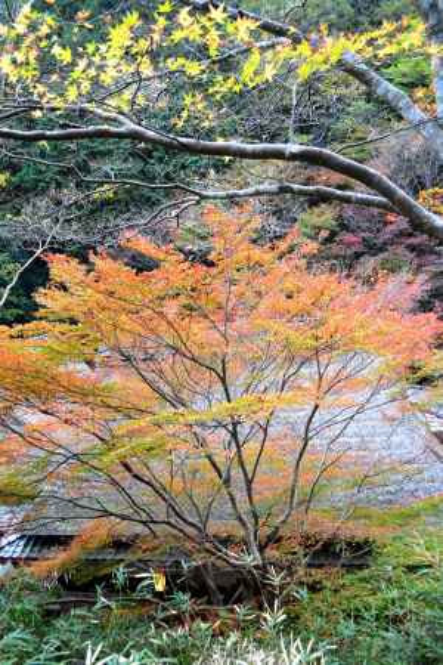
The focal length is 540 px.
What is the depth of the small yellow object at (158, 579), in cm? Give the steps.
Opposite edges: (159, 569), (159, 592)
Actual span ~ 10.5 cm
Span in pixels = 592 - 569 = 23 px
Distance = focal length * actual span / span in pixels = 540 * 10.5 / 23 = 246.5 cm
